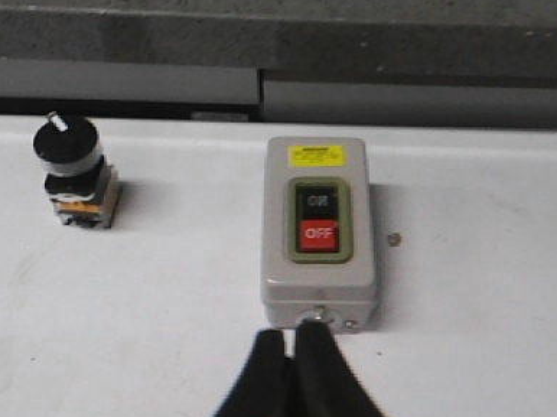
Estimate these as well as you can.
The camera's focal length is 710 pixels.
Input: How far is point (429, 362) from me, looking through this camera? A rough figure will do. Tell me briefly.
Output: The camera is separated from point (429, 362) by 38 cm.
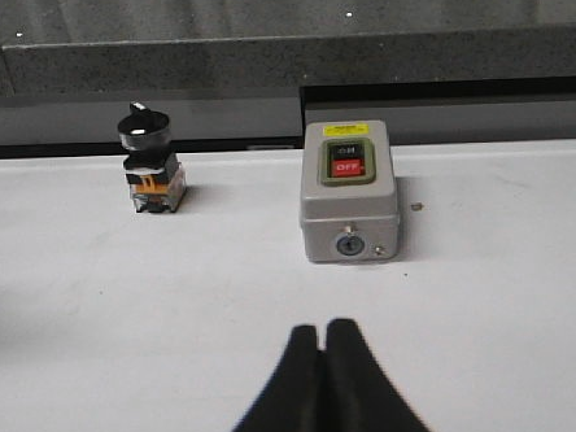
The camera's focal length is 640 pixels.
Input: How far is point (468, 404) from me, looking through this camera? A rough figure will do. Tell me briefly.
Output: The camera is separated from point (468, 404) by 30 cm.
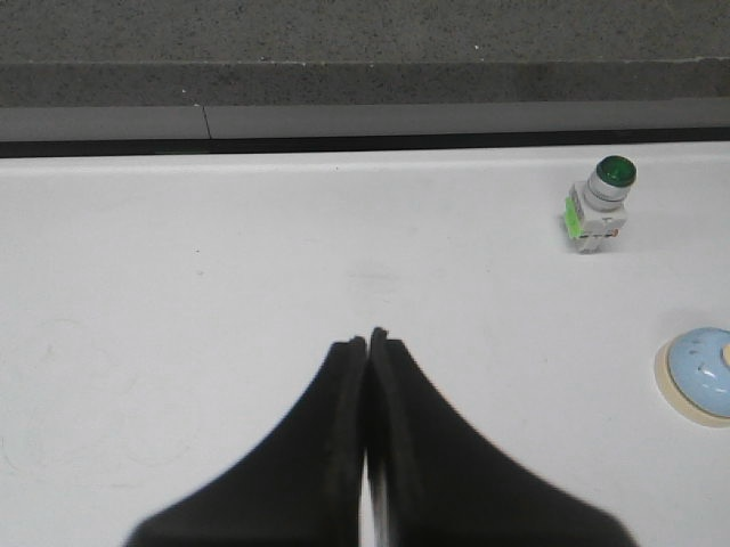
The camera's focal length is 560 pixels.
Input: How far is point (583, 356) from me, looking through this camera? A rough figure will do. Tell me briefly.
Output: The camera is separated from point (583, 356) by 39 cm.
